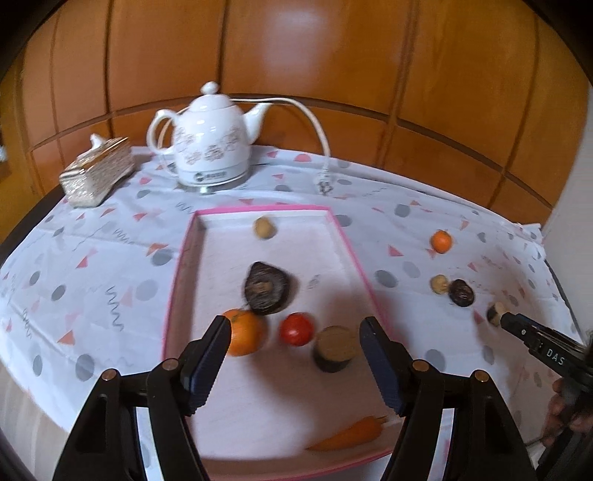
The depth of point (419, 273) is 288 mm.
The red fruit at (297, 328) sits 183 mm from the camera.
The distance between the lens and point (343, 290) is 246 mm.
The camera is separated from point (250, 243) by 286 mm.
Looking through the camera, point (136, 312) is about 198 mm away.
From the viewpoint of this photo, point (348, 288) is 250 mm away.
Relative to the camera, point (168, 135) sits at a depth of 455 mm.
